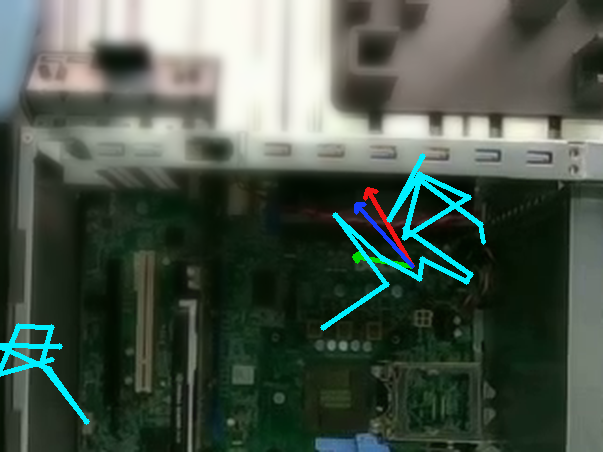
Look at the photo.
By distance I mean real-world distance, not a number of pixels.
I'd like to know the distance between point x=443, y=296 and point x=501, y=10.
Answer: about 0.190 meters
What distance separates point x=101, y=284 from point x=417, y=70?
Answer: about 0.241 meters
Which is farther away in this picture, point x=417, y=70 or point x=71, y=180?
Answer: point x=417, y=70
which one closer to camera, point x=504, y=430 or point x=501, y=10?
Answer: point x=504, y=430
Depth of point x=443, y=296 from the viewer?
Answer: about 0.460 meters
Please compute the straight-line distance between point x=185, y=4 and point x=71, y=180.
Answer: about 0.186 meters
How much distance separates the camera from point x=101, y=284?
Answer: about 0.458 meters
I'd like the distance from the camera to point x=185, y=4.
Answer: about 0.496 meters
